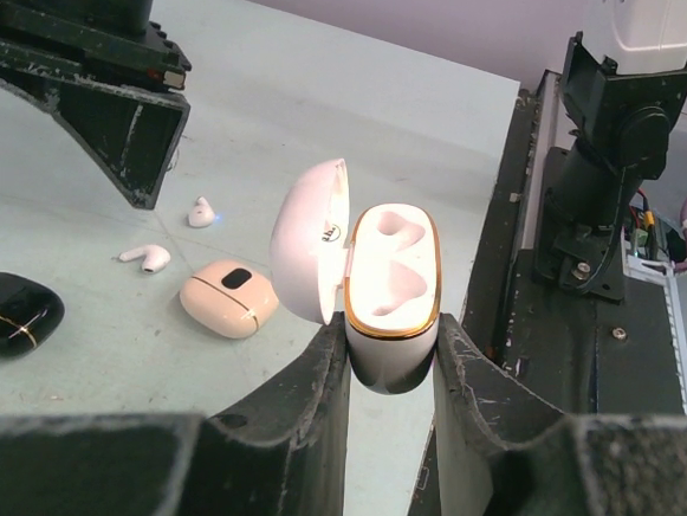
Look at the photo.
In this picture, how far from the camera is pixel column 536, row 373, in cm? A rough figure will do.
Somewhere near 31 cm.
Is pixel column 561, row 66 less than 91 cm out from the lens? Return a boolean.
true
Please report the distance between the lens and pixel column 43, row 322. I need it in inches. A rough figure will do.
11 in or so.
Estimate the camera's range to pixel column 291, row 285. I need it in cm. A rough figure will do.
About 11 cm.
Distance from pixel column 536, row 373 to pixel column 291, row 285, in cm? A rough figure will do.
The distance is about 24 cm.
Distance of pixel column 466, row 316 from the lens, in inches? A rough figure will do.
I'd estimate 14 in.
